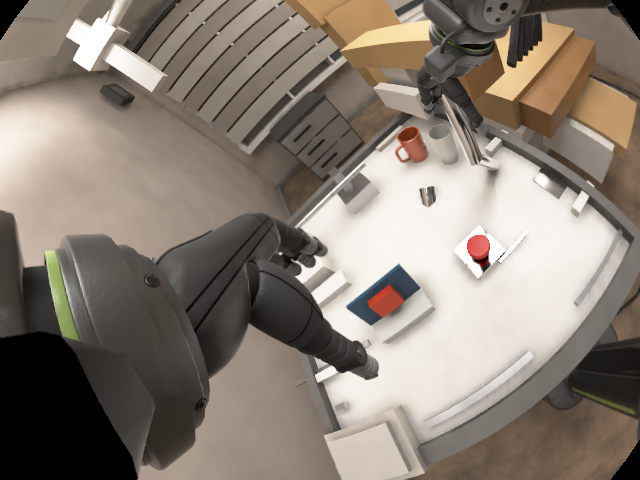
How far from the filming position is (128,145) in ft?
3.617

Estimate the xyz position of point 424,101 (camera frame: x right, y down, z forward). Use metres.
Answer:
(0.145, -0.192, 0.251)

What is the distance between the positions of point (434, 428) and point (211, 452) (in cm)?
66.3

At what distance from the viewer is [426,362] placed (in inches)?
16.09

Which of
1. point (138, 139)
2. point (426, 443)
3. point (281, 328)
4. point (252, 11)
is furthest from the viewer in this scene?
point (252, 11)

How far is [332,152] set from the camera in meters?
2.341

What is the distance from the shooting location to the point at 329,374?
52.1 cm

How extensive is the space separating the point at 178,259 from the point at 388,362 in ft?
1.760

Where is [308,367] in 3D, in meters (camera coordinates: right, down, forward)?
(-0.032, 0.355, 0.565)

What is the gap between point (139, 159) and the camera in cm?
113.6

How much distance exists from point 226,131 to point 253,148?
427 mm

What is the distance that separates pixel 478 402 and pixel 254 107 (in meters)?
3.002

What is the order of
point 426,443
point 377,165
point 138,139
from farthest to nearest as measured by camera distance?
1. point 138,139
2. point 377,165
3. point 426,443

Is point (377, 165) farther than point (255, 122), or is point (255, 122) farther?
point (255, 122)

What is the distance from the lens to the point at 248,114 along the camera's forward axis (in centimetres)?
235.9

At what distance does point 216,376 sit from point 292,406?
38.5cm

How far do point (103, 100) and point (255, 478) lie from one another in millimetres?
2686

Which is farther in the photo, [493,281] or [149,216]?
[149,216]

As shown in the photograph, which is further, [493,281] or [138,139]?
[138,139]

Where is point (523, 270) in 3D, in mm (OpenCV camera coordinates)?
(434, 65, 344)

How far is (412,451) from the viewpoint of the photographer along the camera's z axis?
11.09 inches

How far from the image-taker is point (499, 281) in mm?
376

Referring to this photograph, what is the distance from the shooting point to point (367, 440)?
1.096ft
